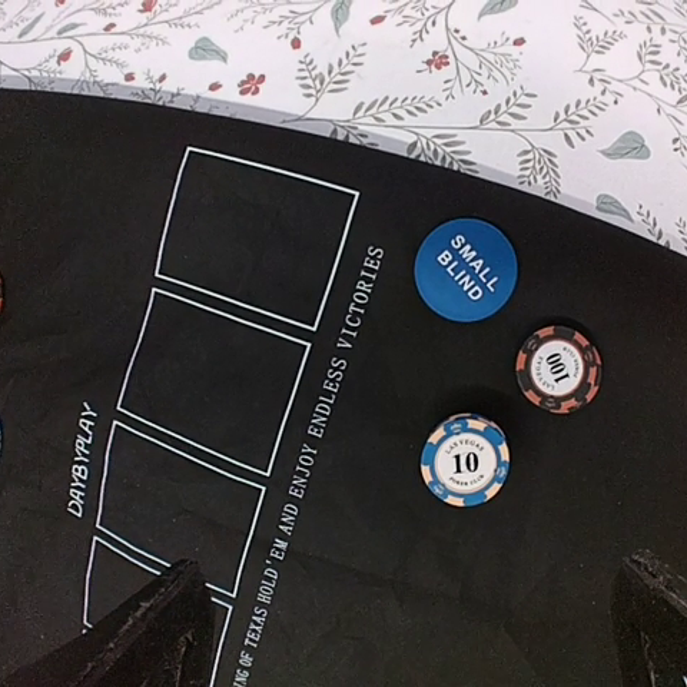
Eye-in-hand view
Question: Along the gripper's pointing direction, would the blue disc near (465, 271) lie beyond a 3 inches advance?
[A] Yes
[B] No
Answer: A

Question: Please report the left/right offset of the blue disc near (465, 271) from the gripper.
[A] 1.1 inches left
[B] 1.1 inches right
Answer: B

Question: State the up/down offset of the blue disc near (465, 271) from the gripper's pointing line in the gripper frame.
[A] 0.8 inches up
[B] 0.8 inches down
Answer: A

